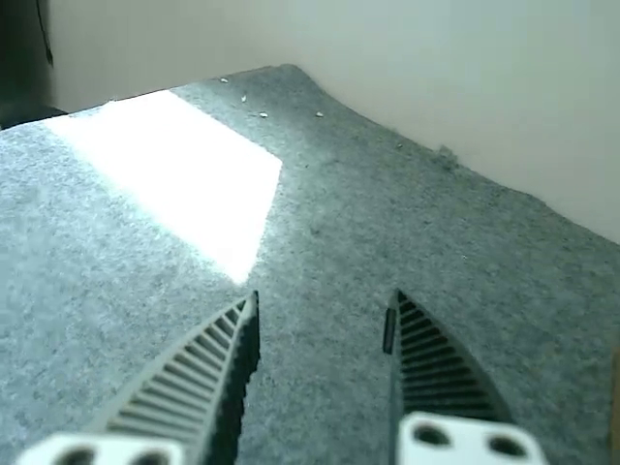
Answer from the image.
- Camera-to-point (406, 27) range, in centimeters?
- about 51.0 centimeters
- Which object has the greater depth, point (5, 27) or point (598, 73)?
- point (5, 27)
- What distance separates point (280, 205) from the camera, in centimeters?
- about 39.6 centimeters
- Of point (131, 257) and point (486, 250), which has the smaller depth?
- point (131, 257)
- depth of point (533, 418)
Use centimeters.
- about 26.7 centimeters
